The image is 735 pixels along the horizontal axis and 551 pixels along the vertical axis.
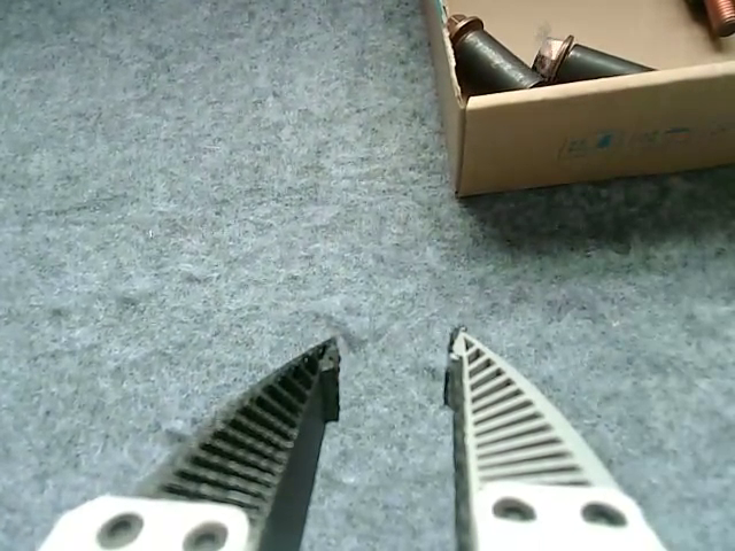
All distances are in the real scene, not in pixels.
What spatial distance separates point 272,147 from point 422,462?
13.3cm

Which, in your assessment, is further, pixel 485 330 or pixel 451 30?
pixel 451 30

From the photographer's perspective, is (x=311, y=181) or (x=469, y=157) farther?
(x=311, y=181)

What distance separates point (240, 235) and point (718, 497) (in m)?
0.175

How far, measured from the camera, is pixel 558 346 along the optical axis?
0.168m

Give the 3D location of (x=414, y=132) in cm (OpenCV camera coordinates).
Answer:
(1.9, -5.6, 20.6)

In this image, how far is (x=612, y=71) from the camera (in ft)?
0.601

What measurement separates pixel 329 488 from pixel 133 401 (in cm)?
7.4

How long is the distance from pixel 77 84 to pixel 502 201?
0.653 ft

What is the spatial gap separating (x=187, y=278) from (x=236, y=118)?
0.240 ft

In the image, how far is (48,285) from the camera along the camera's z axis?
200mm

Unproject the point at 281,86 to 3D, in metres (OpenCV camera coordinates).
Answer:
(-0.037, -0.081, 0.224)

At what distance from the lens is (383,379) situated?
6.70 inches

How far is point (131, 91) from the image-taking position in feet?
0.767

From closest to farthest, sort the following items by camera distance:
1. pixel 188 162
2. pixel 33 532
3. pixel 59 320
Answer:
pixel 33 532, pixel 59 320, pixel 188 162

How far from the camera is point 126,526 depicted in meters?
0.074

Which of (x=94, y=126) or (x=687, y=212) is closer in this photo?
(x=687, y=212)

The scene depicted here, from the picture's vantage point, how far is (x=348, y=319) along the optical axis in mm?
180

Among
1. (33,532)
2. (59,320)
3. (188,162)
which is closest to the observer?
(33,532)

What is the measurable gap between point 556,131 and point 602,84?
19mm

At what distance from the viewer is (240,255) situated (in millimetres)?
195

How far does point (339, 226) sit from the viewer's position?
7.64 inches

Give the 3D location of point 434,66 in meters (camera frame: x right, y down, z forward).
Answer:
(0.028, -0.085, 0.213)
